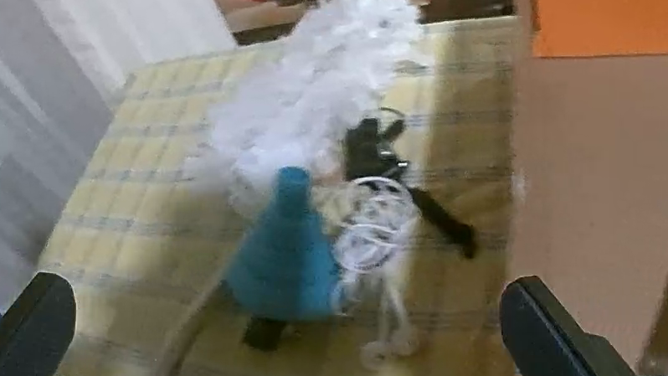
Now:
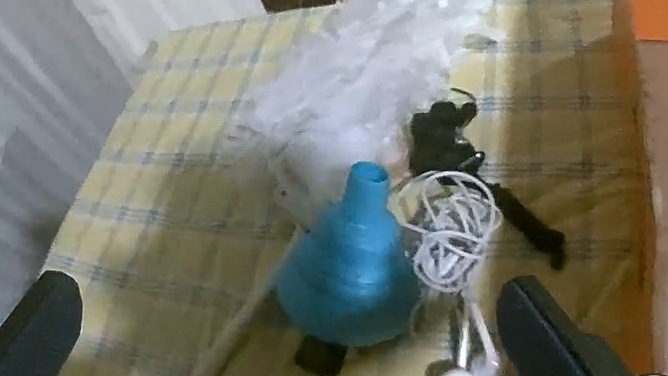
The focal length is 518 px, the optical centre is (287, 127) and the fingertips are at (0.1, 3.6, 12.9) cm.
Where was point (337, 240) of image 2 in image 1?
[275, 236]
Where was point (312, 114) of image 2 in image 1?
[257, 132]
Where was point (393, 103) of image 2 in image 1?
[324, 120]
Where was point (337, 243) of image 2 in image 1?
[276, 239]
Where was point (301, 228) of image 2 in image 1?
[249, 228]
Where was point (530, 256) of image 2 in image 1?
[445, 248]
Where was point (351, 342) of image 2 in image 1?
[288, 321]
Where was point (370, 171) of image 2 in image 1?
[296, 175]
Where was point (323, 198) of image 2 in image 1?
[266, 201]
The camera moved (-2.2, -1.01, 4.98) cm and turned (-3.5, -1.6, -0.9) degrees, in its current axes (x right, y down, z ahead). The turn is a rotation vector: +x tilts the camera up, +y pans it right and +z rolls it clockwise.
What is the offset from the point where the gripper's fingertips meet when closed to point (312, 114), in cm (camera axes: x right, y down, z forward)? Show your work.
Same point in image 1: (257, 132)
Lens distortion: small
With the camera's turn undone = (257, 132) rotated by (3.5, 1.6, 0.9) degrees = (272, 100)
Parallax in x = 272 - 312 = -40 px
Pixels from centre = 272 - 287 = -15 px
Depth = (focal length * move right - pixels from centre * move ahead) / parallax = (518 * (-2.2) - (-15) * 4.98) / (-40) = (-1139.6 - (-74.7)) / (-40) = -1064.9 / (-40) = 26.6 cm
Right of the camera = (x - centre x) * depth / focal length = (312 - 287) * 26.6 / 518 = 1.3 cm
Down from the camera = (y - centre y) * depth / focal length = (114 - 127) * 26.6 / 518 = -0.7 cm
Offset = (right, down, depth) - fingertips = (1.3, -0.7, 26.6) - (0.1, 3.6, 12.9) = (1.2, -4.3, 13.7) cm
Would the fingertips close on that exact spot? no
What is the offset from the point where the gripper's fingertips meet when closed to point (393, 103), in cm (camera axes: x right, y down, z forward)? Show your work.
Same point in image 1: (324, 120)
Lens distortion: small
With the camera's turn undone = (324, 120) rotated by (3.5, 1.6, 0.9) degrees = (339, 89)
Parallax in x = 339 - 393 = -54 px
Pixels from centre = 339 - 287 = 52 px
Depth = (focal length * move right - pixels from centre * move ahead) / parallax = (518 * (-2.2) - 52 * 4.98) / (-54) = (-1139.6 - 258.96) / (-54) = -1398.56 / (-54) = 25.9 cm
Right of the camera = (x - centre x) * depth / focal length = (393 - 287) * 25.9 / 518 = 5.3 cm
Down from the camera = (y - centre y) * depth / focal length = (103 - 127) * 25.9 / 518 = -1.2 cm
Offset = (right, down, depth) - fingertips = (5.3, -1.2, 25.9) - (0.1, 3.6, 12.9) = (5.2, -4.8, 13.0) cm
Would the fingertips close on that exact spot? no
